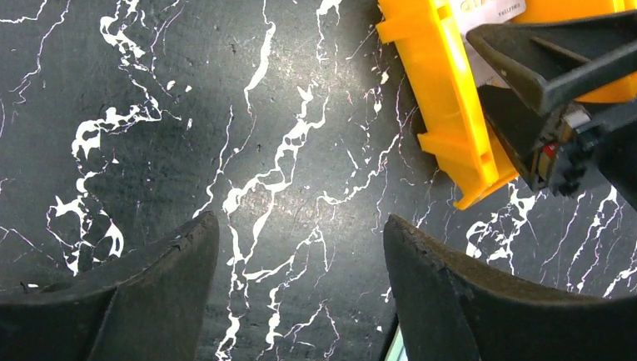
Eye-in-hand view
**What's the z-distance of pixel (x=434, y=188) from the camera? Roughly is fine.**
roughly 31 cm

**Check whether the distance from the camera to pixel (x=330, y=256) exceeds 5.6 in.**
yes

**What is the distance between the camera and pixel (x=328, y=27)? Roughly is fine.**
roughly 26 cm

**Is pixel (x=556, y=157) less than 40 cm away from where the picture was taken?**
yes

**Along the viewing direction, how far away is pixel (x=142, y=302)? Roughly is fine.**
roughly 8 cm

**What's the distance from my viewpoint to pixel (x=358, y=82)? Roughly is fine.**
roughly 27 cm

